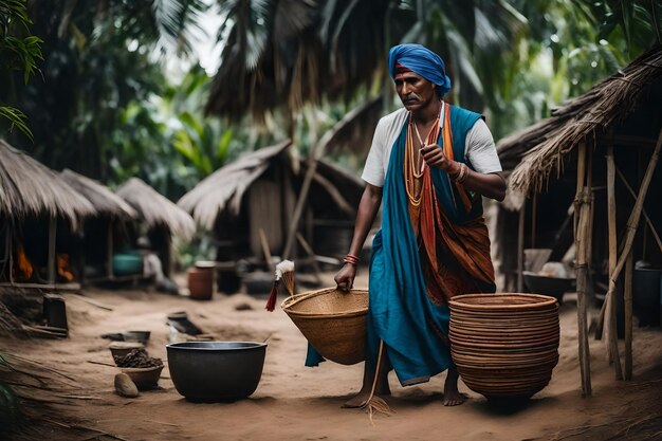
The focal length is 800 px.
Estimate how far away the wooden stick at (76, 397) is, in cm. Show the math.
Edges: (56, 395), (102, 398)
Physical size ≈ 27.0 cm
Apparent size = √((102 - 56)² + (398 - 395)²) = 46 px
Depth = focal length × physical size / apparent size = 800 × 27.0 / 46 = 469.6 cm
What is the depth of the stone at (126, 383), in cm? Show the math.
Edges: (125, 372), (125, 397)
Physical size ≈ 15.5 cm
Apparent size = 397 - 372 = 25 px
Depth = focal length × physical size / apparent size = 800 × 15.5 / 25 = 496.0 cm
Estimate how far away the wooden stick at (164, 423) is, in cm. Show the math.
Edges: (144, 420), (180, 426)
Physical size ≈ 19.2 cm
Apparent size = √((180 - 144)² + (426 - 420)²) = 36 px
Depth = focal length × physical size / apparent size = 800 × 19.2 / 36 = 426.7 cm
